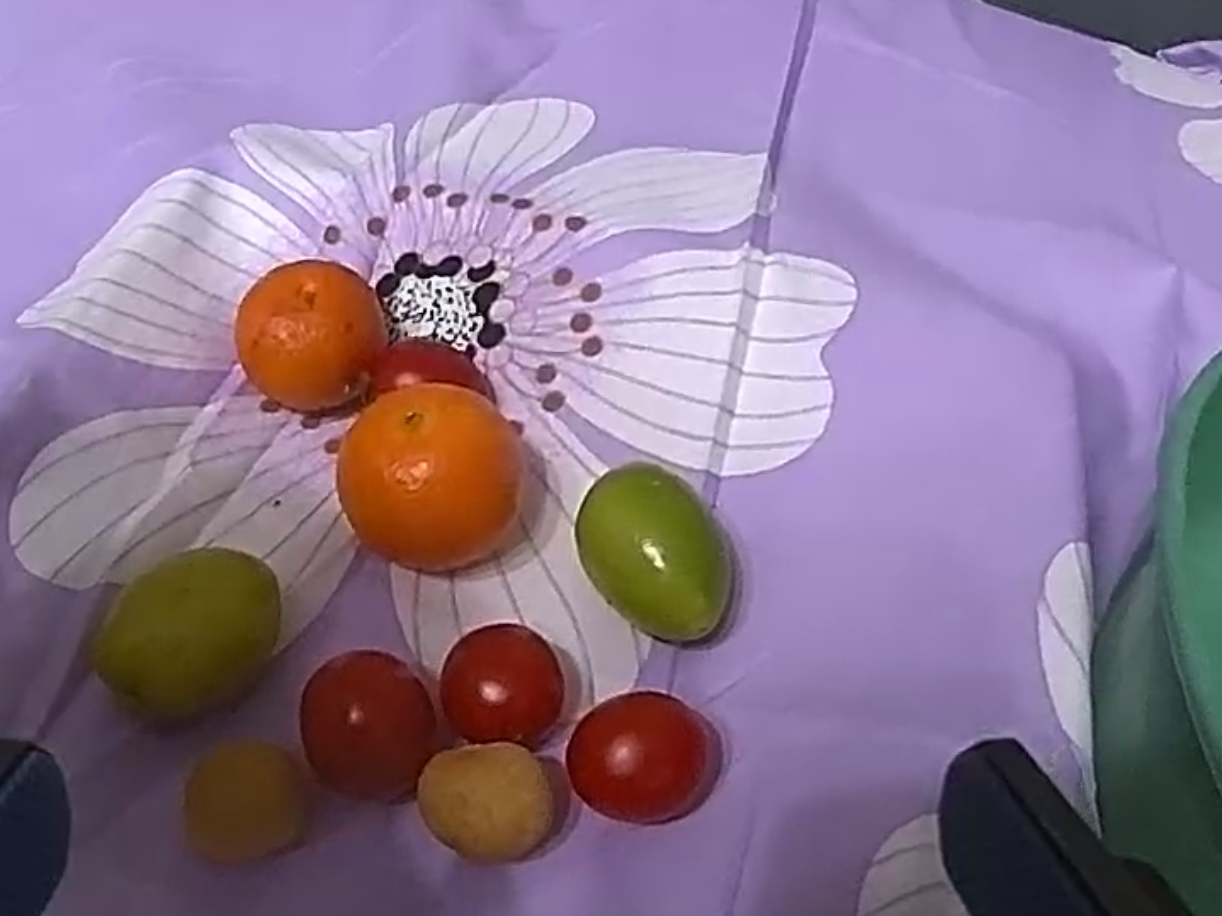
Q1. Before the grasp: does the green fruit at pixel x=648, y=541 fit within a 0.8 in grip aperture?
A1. No.

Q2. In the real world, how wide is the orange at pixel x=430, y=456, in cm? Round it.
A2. 4 cm.

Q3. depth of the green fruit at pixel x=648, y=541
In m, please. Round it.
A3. 0.23 m.

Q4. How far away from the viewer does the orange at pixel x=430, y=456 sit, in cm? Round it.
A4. 24 cm.

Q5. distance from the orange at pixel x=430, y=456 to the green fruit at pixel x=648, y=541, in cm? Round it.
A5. 5 cm.

